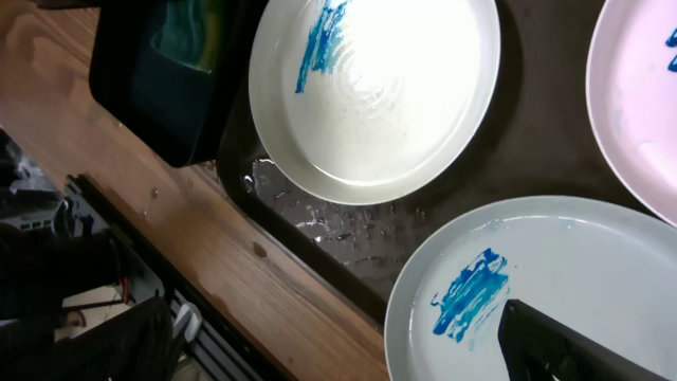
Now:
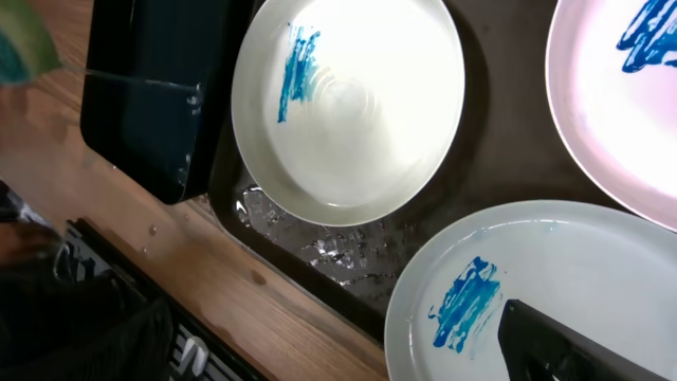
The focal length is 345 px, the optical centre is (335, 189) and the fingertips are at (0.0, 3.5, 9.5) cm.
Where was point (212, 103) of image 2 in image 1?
[227, 68]
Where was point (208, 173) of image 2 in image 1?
[218, 139]
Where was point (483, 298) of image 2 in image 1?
[490, 291]
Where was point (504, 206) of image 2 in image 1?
[522, 199]
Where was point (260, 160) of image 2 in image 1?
[273, 130]
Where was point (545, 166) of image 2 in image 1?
[571, 162]
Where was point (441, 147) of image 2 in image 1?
[465, 133]
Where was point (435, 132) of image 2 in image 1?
[458, 117]
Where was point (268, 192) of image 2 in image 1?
[278, 163]
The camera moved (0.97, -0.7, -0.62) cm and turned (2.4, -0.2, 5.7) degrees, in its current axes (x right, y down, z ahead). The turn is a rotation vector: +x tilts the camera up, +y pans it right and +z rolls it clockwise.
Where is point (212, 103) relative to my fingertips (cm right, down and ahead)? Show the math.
Same point in image 1: (227, 68)
Lens distortion: small
With the camera's turn undone = (227, 68) rotated by (-2.4, 0.2, -5.7) degrees = (219, 95)
Disparity in y = 95 - 103 = -8 px, too small to triangulate
Depth by eye ≈ 28.8 cm
Right of the camera ≈ -10.4 cm
Down from the camera ≈ -7.3 cm
Offset = (right, down, depth) - fingertips = (-10.4, -7.3, 28.8) - (0.0, 3.5, 9.5) = (-10.4, -10.8, 19.3) cm
Would closing now pinch that exact spot? no
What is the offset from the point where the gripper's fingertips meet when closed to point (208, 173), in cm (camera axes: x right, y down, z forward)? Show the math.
Same point in image 1: (218, 139)
Lens distortion: small
With the camera's turn undone = (218, 139) rotated by (-2.4, 0.2, -5.7) degrees = (216, 165)
Disparity in x = 216 - 208 = 8 px, too small to triangulate
Depth by eye ≈ 31.9 cm
Right of the camera = (x - centre x) × depth / focal length = (208 - 335) × 31.9 / 345 = -11.7 cm
Down from the camera = (y - centre y) × depth / focal length = (173 - 189) × 31.9 / 345 = -1.5 cm
Offset = (right, down, depth) - fingertips = (-11.7, -1.5, 31.9) - (0.0, 3.5, 9.5) = (-11.7, -5.0, 22.4) cm
Would closing now pinch that exact spot? no
